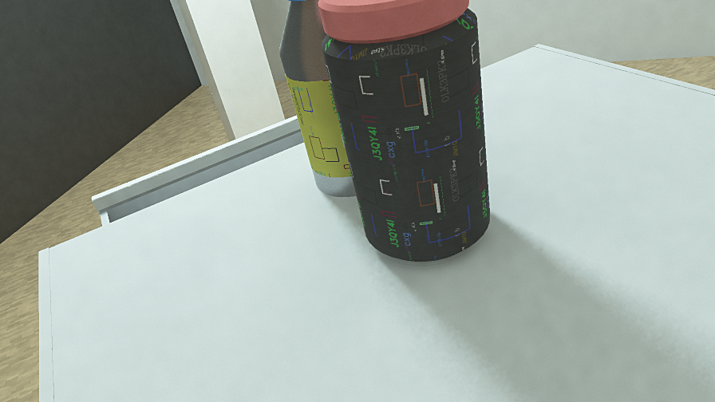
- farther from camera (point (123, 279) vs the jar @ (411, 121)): Point (123, 279).
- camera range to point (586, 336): 21.9 cm.
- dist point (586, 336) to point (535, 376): 2.9 cm.
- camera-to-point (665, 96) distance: 36.6 cm.
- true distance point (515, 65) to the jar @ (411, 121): 27.3 cm.
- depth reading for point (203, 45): 217.8 cm.
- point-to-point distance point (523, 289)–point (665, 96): 21.1 cm.
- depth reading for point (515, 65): 45.8 cm.
